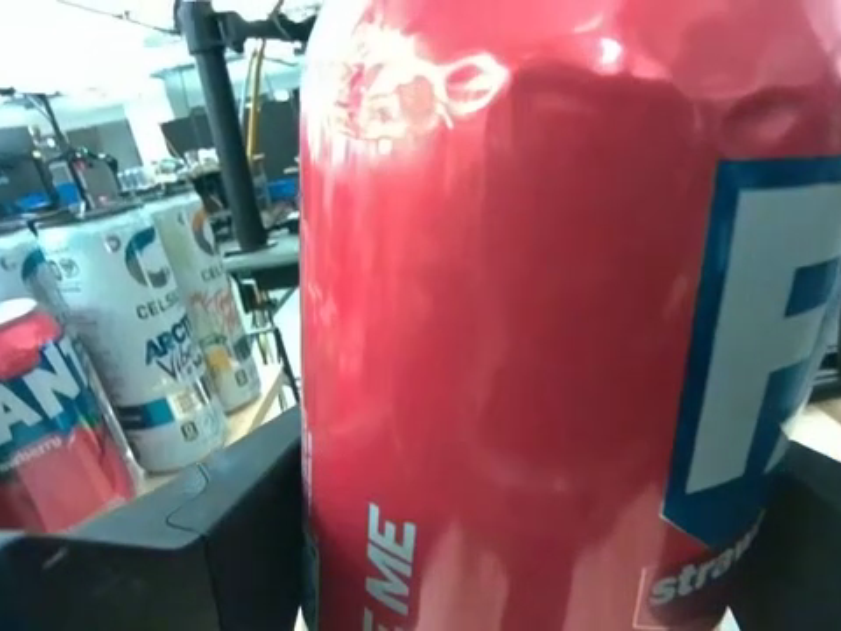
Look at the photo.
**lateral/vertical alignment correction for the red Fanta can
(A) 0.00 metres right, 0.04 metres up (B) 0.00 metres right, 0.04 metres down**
(A)

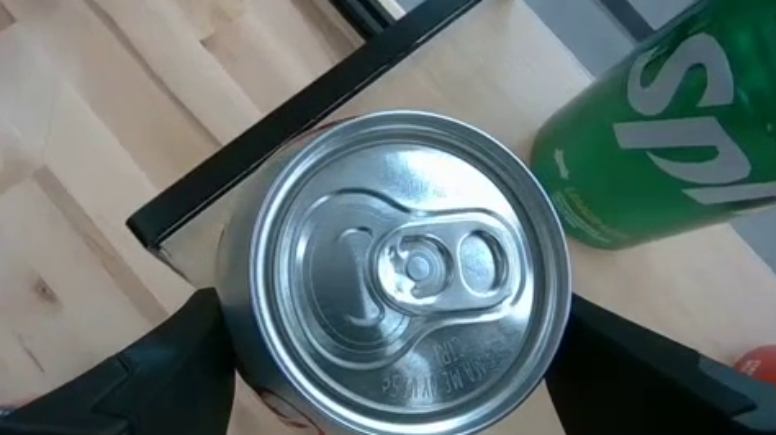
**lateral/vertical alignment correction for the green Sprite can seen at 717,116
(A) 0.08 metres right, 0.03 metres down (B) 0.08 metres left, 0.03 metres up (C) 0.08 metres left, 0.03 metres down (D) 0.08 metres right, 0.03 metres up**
(D)

